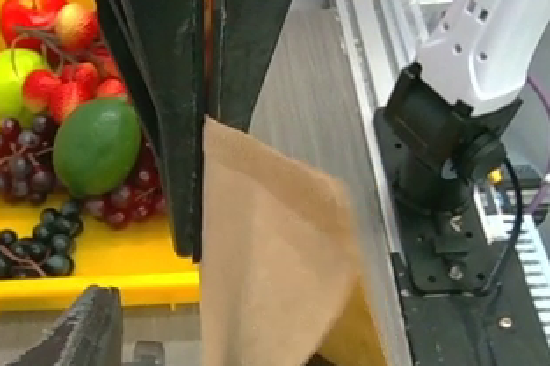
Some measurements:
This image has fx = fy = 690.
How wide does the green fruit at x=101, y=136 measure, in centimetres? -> ~6.7 cm
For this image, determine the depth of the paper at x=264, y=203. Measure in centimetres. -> ~11.3 cm
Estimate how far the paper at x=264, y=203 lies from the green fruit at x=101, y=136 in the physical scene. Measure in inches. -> ~17.4 in
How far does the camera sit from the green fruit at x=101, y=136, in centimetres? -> ~54.2 cm
